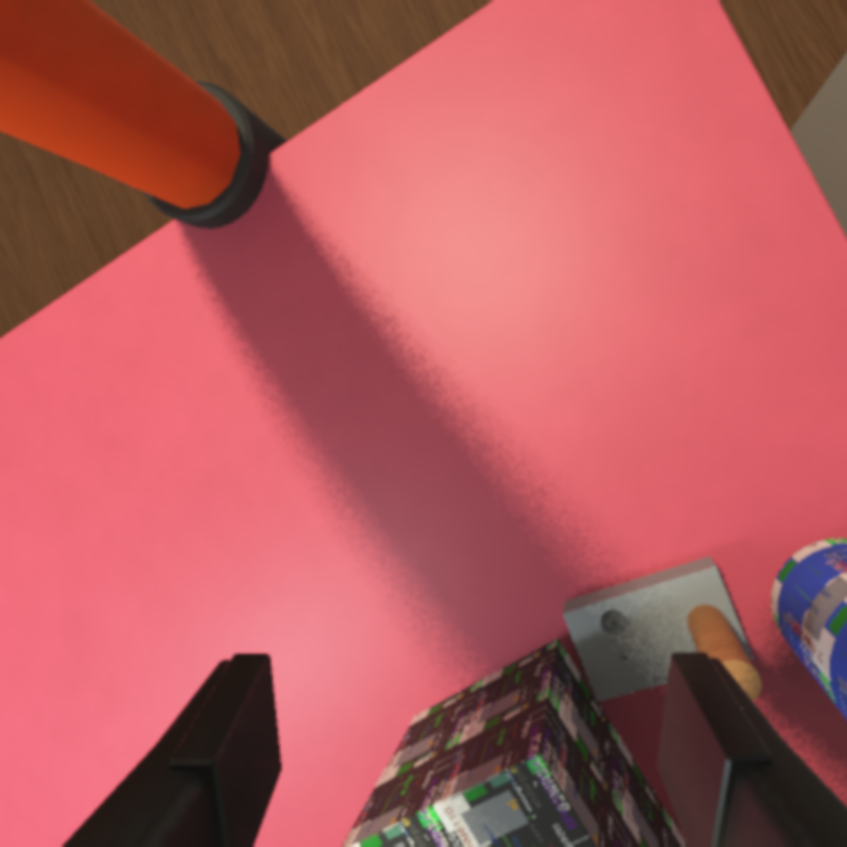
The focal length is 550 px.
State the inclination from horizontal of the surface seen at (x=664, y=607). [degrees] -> About 0 degrees.
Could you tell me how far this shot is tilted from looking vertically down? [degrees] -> About 18 degrees.
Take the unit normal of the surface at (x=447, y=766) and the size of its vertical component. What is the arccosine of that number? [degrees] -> About 90 degrees.
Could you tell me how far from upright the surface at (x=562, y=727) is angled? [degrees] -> About 0 degrees.
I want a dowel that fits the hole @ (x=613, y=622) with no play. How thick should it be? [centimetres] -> About 1.5 cm.
